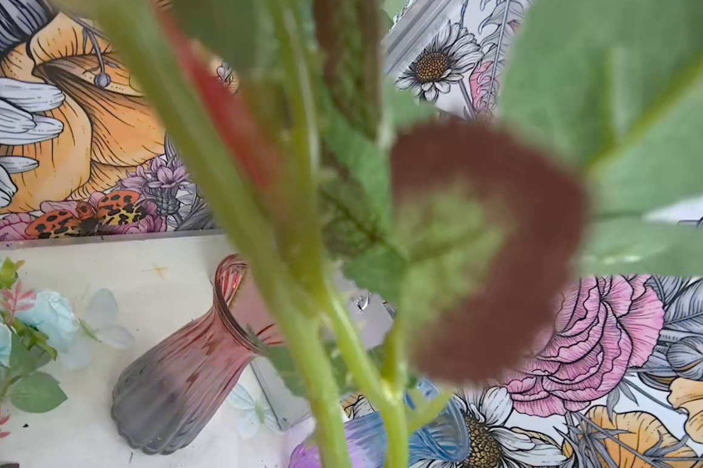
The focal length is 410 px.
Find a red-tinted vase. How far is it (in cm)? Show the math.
Pixel: (183, 385)
Edges: (168, 335), (229, 394)
Size in pixels = sqrt((229 - 168)**2 + (394 - 335)**2) = 85 px
Physical size ~ 8.0 cm
Depth = focal length * physical size / size in pixels = 410 * 8.0 / 85 = 38.6 cm
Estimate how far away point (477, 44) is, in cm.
59.2
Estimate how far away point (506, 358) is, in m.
0.091
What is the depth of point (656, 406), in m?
0.541
